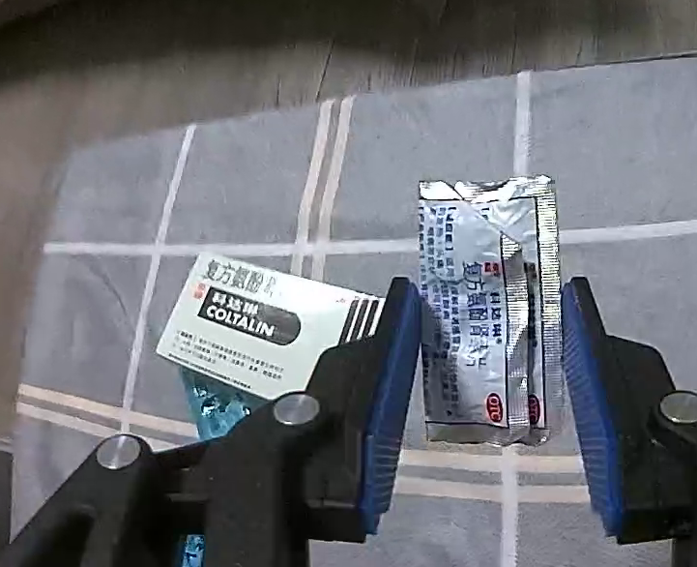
The estimated depth of the box at (262, 321) from the camera is 0.33 m.
The distance of point (436, 269) from point (643, 143) is about 0.23 m.
Looking through the camera, the silver sachet at (489, 307) is about 0.12 m away.
The silver sachet at (489, 307) lies at a distance from the box at (262, 321) of about 0.22 m.
The distance between the lens and point (188, 495) is 0.08 m.
The range from the camera to the cloth at (653, 142) is 0.28 m.
Measured from the camera, point (643, 143) is 0.29 m away.
Of point (29, 345) and point (278, 528), the shallower in depth is point (278, 528).
